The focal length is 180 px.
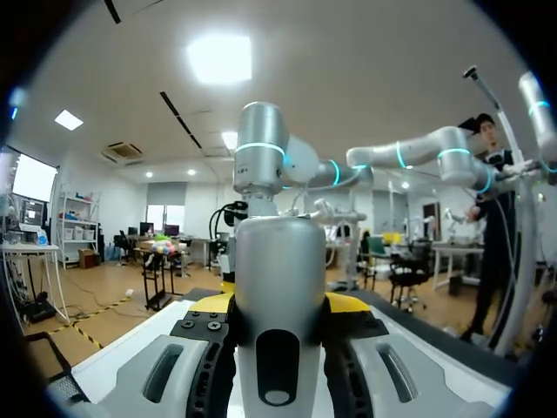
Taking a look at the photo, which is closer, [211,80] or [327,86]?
[211,80]

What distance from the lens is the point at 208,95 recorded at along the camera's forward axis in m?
1.830

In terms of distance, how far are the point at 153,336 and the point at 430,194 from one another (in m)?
6.422

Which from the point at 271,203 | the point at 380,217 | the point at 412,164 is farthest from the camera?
the point at 380,217

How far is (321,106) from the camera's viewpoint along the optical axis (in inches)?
84.05

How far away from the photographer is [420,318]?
57.58 inches

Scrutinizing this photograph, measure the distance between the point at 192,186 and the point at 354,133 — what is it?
428.0 cm

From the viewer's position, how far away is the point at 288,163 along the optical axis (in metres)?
0.373

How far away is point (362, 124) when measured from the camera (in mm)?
2415

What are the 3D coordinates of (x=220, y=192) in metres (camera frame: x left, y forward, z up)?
(1.696, 4.810, 0.639)

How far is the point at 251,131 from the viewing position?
318mm

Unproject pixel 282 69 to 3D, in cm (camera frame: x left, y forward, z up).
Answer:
(0.5, 150.6, 155.2)

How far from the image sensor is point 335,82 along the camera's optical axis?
5.400 feet

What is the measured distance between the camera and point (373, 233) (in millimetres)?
4602

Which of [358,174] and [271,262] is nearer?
[271,262]

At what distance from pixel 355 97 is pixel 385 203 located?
3.649 metres

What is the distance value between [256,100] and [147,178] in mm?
4352

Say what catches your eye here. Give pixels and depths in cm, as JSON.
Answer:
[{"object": "probe", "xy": [277, 261], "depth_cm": 7.7}]
